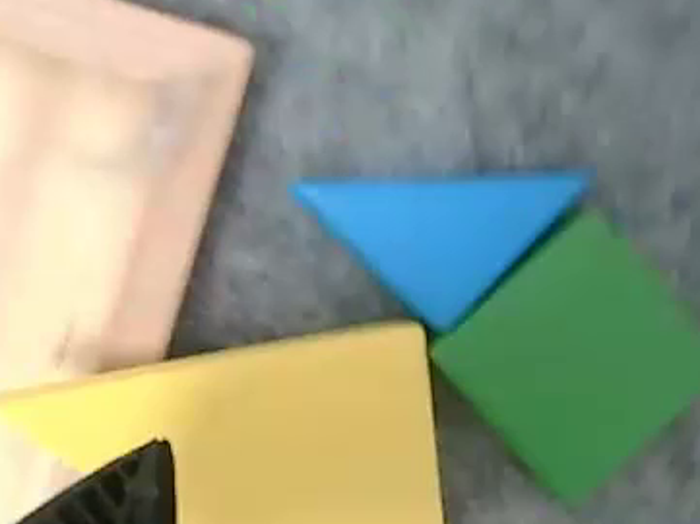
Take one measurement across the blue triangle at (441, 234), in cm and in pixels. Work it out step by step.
Actual size ≈ 2.4 cm
Endpoints: (440, 178), (445, 329)
Apparent size = √((445 − 440)² + (329 − 178)²) = 151 px
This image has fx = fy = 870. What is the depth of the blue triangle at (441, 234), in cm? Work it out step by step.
Depth = focal length × actual size / apparent size = 870 × 2.4 / 151 = 13.8 cm
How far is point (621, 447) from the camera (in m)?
0.145
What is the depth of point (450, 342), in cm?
14.2
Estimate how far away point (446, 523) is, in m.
0.154
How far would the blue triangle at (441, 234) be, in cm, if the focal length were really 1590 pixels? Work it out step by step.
Depth = focal length × actual size / apparent size = 1590 × 2.4 / 151 = 25.3 cm
